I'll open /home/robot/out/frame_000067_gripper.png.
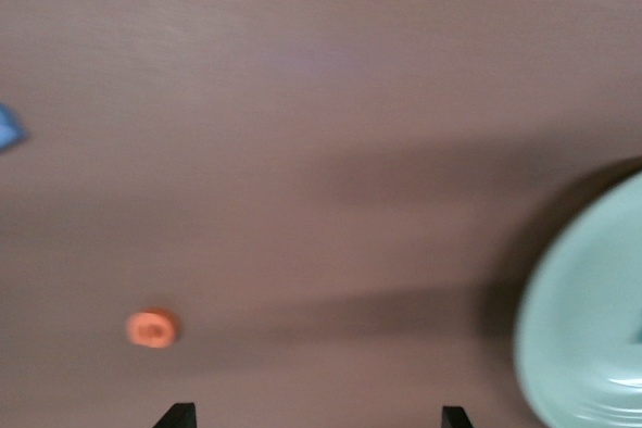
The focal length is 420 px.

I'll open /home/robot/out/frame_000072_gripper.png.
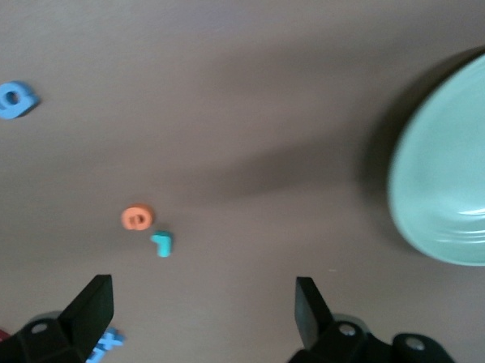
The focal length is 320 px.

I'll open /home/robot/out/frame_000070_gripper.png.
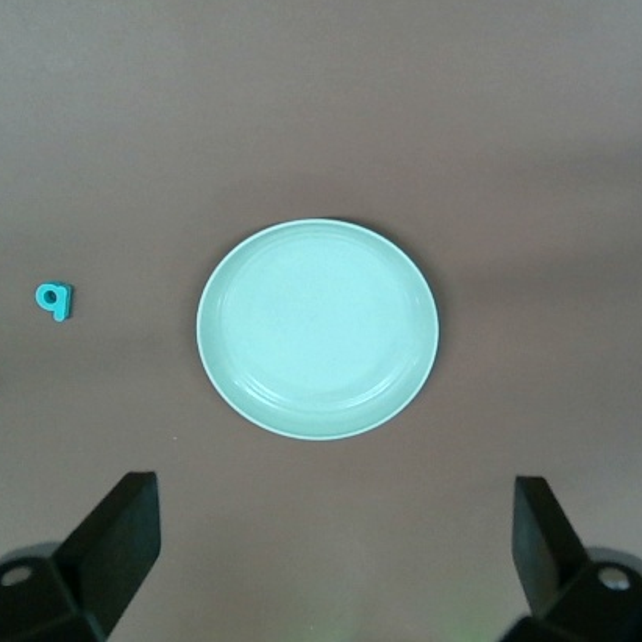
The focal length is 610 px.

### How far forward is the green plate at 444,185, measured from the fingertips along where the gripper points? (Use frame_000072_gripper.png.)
11.0cm.

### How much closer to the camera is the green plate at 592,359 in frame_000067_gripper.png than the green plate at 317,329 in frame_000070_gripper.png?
25.6cm.

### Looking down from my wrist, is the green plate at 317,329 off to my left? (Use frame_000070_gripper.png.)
Yep.

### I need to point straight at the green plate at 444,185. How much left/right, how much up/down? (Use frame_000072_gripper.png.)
Right 20.1cm and up 3.4cm.

